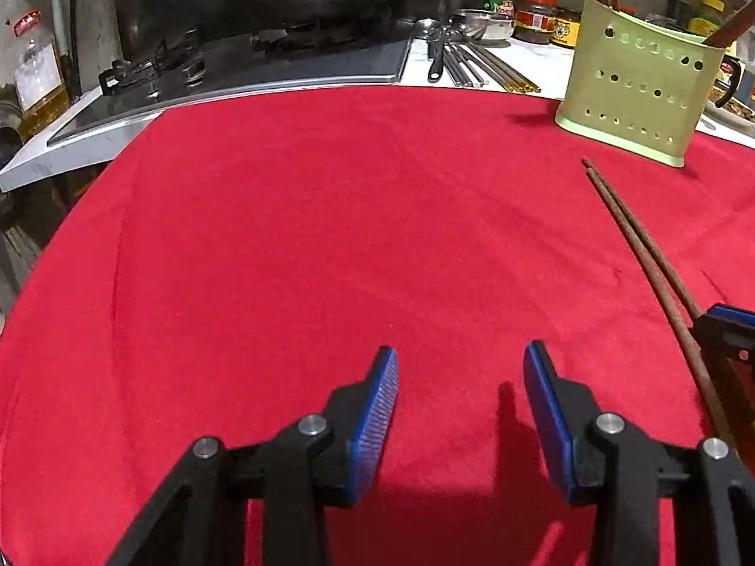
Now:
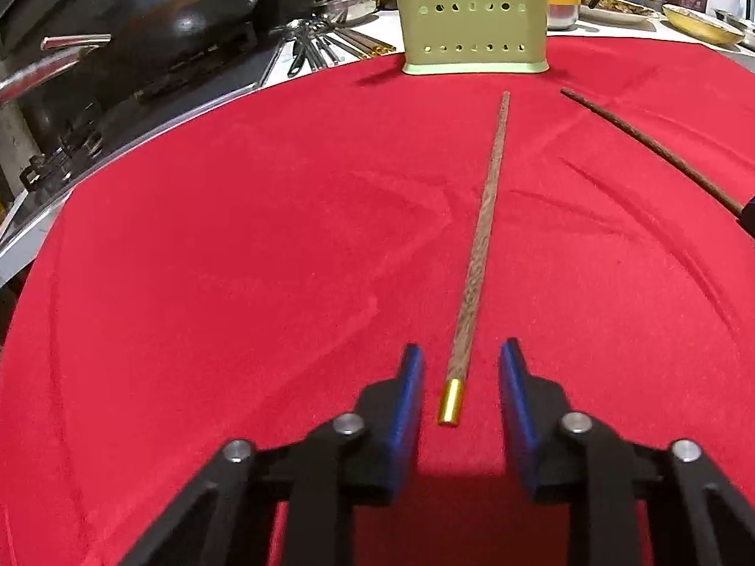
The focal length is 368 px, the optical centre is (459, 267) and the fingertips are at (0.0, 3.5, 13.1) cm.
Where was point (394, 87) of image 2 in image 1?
[546, 135]
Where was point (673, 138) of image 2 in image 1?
out of view
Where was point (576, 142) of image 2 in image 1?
[708, 250]
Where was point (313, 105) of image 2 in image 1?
[462, 123]
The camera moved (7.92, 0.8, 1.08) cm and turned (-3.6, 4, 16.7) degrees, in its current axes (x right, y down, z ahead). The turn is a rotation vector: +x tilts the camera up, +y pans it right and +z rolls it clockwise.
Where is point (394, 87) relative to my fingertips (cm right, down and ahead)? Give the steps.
Same point in image 1: (546, 135)
Lens distortion: too large to triangulate
Depth by eye ≈ 29.3 cm
Right of the camera ≈ -5.7 cm
Down from the camera ≈ -15.8 cm
Offset = (right, down, depth) - fingertips = (-5.7, -15.8, 29.3) - (0.0, 3.5, 13.1) = (-5.7, -19.3, 16.2) cm
If I closed now, would that point be between the fingertips? no
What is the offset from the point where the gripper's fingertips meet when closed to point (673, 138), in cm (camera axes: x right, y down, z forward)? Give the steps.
Same point in image 1: out of view, so can't triangulate
Depth by eye ≈ 22.8 cm
Right of the camera ≈ 15.9 cm
Down from the camera ≈ -9.6 cm
Offset = (right, down, depth) - fingertips = (15.9, -9.6, 22.8) - (0.0, 3.5, 13.1) = (15.9, -13.1, 9.7) cm
If I closed now, would that point be between the fingertips? no
